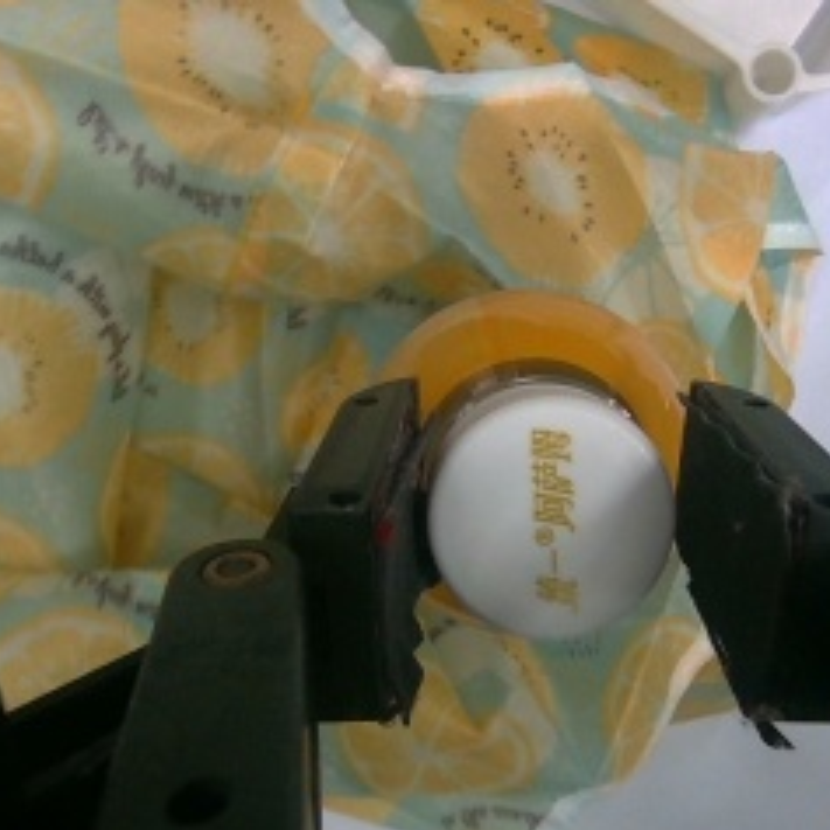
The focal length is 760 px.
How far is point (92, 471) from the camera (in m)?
0.203
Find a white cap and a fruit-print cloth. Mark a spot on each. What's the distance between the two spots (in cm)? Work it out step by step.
White cap: pixel (551, 492), depth ≈ 9.2 cm
Fruit-print cloth: pixel (113, 215), depth ≈ 16.6 cm
Offset in the image plane ≈ 10.4 cm
Depth offset = 16.6 − 9.2 = 7.4 cm
Total distance = √(offset in the image plane² + depth offset²) = √(10.4² + 7.4²) = 12.8 cm
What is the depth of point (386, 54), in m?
0.166
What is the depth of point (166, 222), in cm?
16.9
